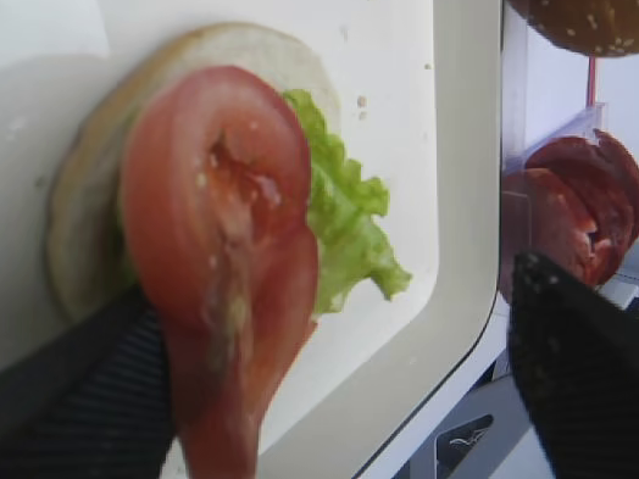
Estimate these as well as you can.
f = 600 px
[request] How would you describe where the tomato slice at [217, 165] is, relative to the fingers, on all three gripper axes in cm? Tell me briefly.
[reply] 2.5 centimeters to the left, 3.1 centimeters up and 0.5 centimeters back from the fingertips.
